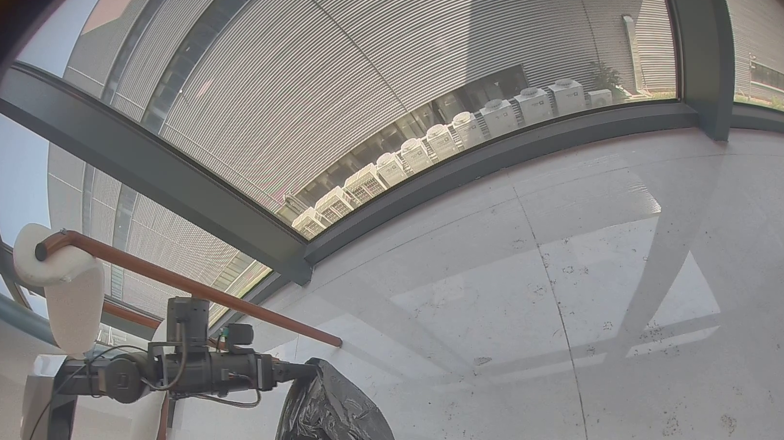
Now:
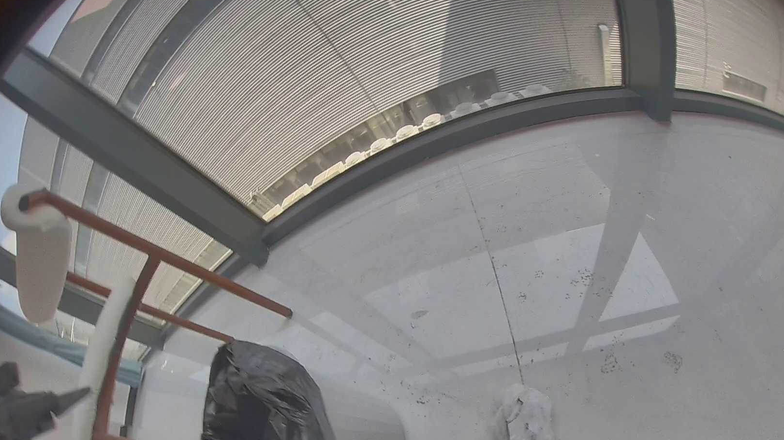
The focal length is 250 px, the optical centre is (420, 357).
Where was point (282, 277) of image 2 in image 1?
[329, 298]
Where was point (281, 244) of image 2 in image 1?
[326, 263]
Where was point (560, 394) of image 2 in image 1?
out of view
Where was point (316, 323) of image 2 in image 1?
[369, 353]
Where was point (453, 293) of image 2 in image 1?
[515, 330]
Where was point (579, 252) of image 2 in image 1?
[641, 289]
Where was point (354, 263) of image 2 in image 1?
[405, 290]
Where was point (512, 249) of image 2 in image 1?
[573, 283]
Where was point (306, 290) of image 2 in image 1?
[356, 316]
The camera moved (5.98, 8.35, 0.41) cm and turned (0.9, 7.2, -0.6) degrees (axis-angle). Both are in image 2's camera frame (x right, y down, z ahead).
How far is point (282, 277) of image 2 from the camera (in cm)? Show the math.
Same point in image 1: (329, 298)
Lens distortion: too large to triangulate
Depth ≈ 76.9 cm
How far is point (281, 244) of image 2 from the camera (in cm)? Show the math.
Same point in image 1: (326, 263)
Lens distortion: too large to triangulate
Depth ≈ 87.4 cm
